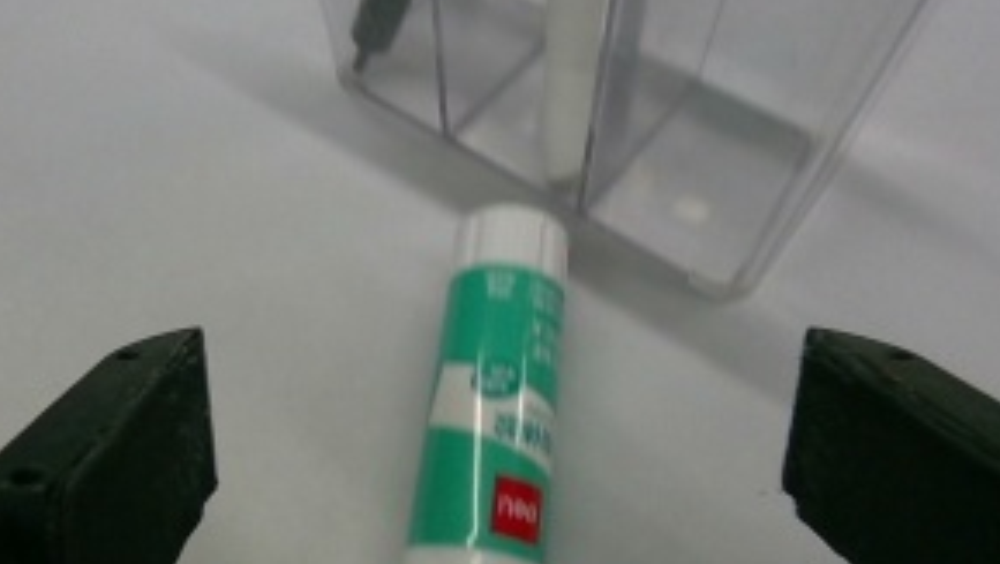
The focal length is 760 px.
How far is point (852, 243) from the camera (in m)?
0.177
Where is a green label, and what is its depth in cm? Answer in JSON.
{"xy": [489, 416], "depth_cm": 13.5}
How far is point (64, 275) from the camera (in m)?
0.188
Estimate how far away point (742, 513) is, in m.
0.149
